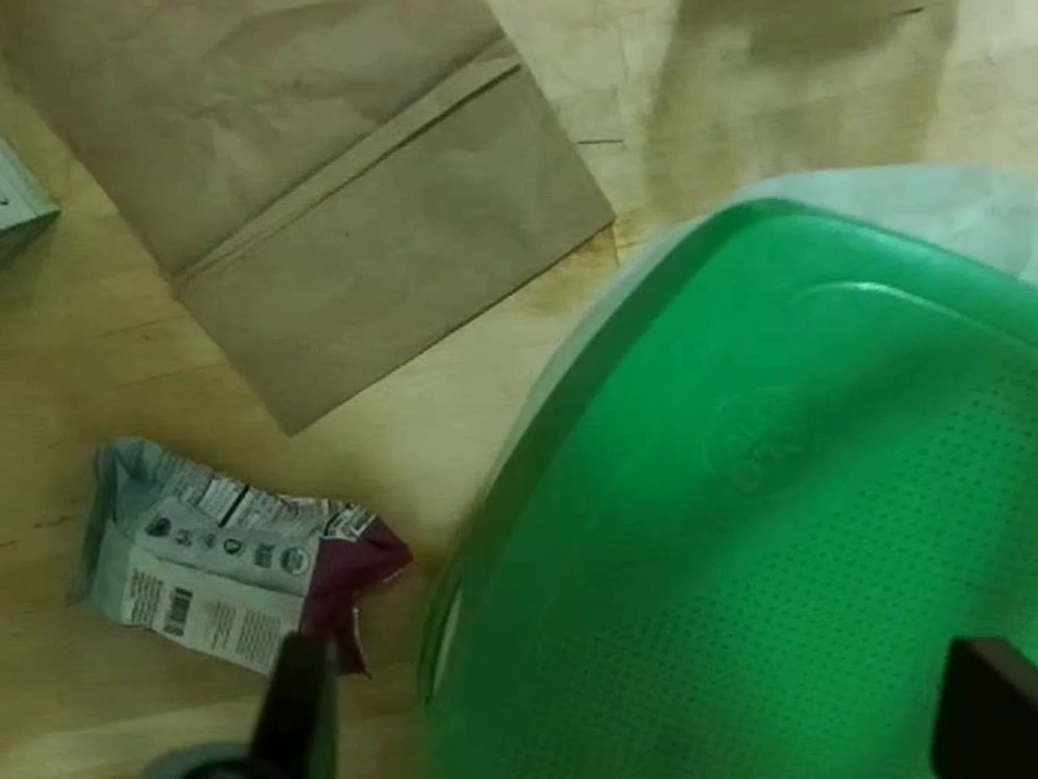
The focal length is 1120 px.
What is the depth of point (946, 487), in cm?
25.7
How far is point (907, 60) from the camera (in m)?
0.427
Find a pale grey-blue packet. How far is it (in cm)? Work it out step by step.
Position in the image: (222, 557)
Edge pixels: (89, 521), (358, 605)
Span in pixels = sqrt((358 - 89)^2 + (605 - 521)^2) = 282 px
True span: about 12.2 cm
Distance = focal length * true span / span in pixels = 1120 * 12.2 / 282 = 48.5 cm
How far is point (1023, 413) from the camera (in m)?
0.248
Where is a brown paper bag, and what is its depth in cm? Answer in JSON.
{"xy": [352, 196], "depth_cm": 45.5}
